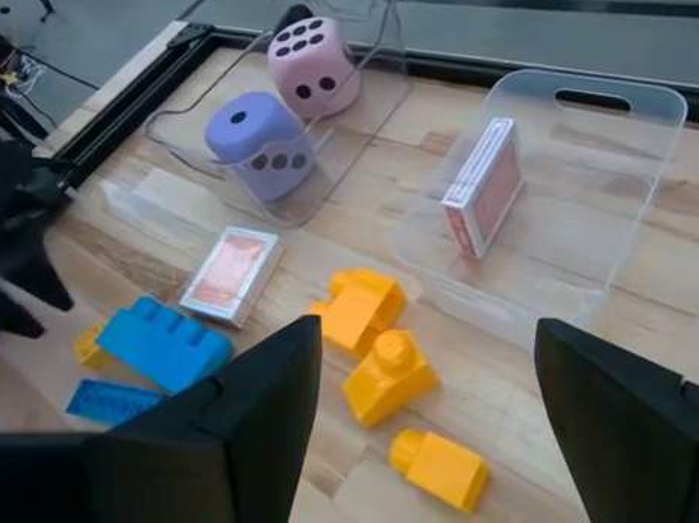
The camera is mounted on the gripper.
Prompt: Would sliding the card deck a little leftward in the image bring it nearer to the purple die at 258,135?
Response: yes

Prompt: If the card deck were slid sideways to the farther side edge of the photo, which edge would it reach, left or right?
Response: left

